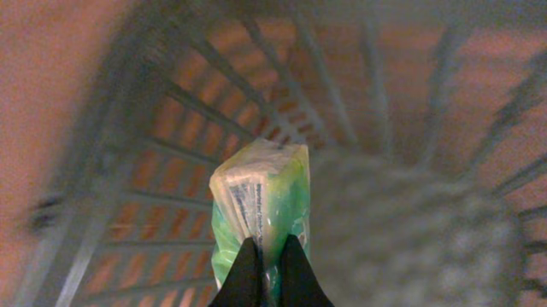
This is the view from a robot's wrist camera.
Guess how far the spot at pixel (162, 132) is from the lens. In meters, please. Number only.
0.181
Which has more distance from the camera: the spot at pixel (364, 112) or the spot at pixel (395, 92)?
spot at pixel (364, 112)
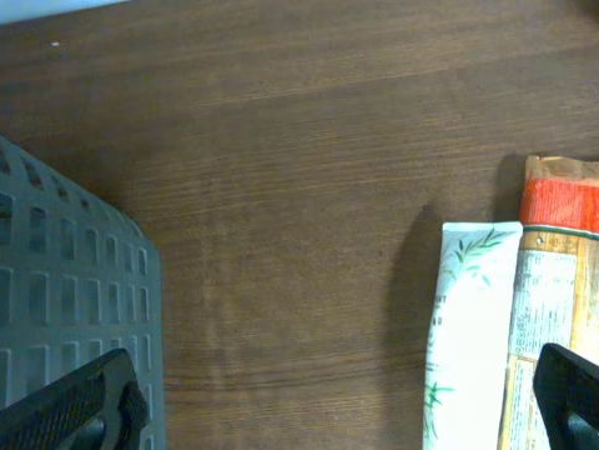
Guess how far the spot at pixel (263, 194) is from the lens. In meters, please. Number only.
0.389
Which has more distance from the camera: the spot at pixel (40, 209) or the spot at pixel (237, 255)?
spot at pixel (237, 255)
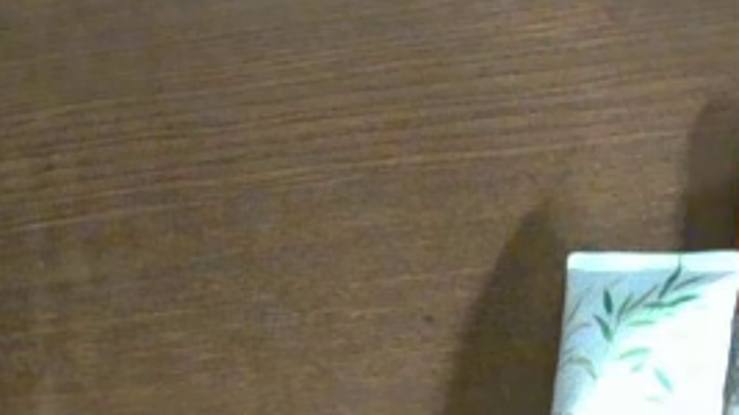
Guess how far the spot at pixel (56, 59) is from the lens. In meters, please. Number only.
0.403
